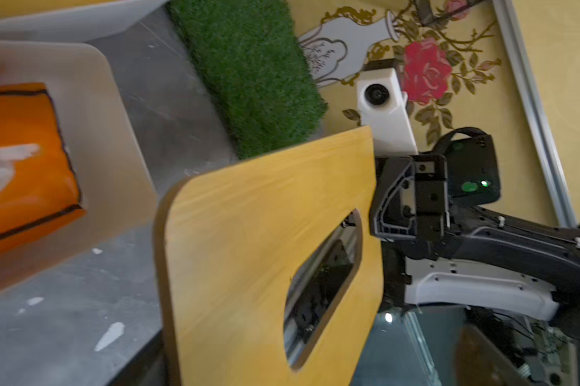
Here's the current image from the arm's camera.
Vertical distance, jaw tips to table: 0.27 m
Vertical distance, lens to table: 0.33 m
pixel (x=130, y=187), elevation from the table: 0.08 m
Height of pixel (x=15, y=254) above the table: 0.06 m
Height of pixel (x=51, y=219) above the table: 0.07 m
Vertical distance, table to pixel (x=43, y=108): 0.08 m
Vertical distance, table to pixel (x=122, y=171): 0.08 m
